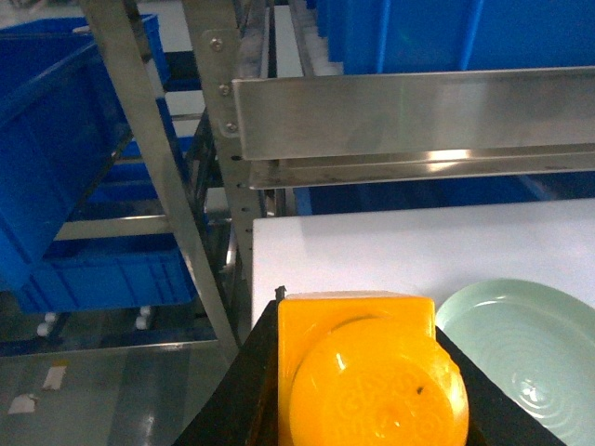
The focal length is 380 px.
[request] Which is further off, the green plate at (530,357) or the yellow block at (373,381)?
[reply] the green plate
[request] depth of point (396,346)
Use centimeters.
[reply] about 6 centimeters
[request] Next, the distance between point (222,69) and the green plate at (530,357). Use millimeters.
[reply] about 398 millimeters
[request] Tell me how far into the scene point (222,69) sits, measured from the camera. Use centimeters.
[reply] about 39 centimeters
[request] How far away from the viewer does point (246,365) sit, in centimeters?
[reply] about 7 centimeters
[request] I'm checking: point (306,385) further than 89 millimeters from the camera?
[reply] no
